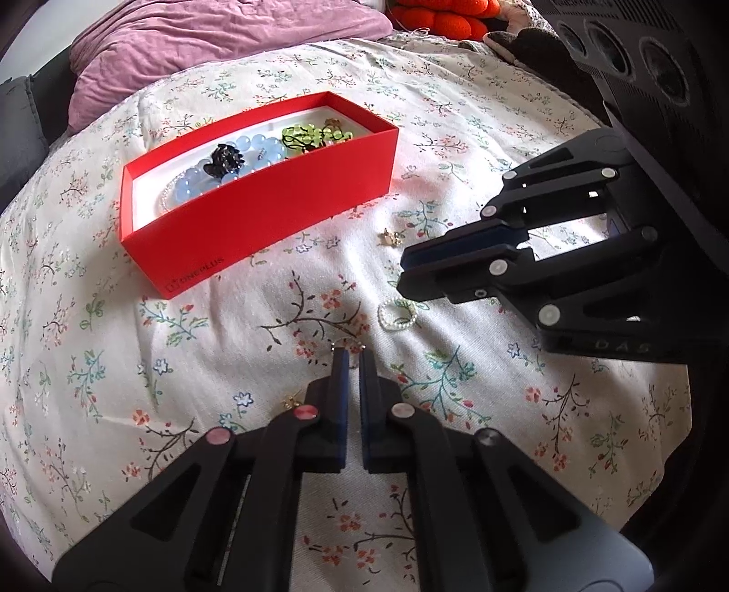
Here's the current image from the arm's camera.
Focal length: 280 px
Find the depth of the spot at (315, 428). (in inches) Maybe 2.9 inches.
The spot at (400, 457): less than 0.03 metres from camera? no
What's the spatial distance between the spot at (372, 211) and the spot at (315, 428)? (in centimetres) I get 14.9 centimetres.
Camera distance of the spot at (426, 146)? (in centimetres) Maybe 23.9 centimetres.
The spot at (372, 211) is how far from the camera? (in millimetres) I'd say 187 millimetres.
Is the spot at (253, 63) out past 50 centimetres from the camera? no
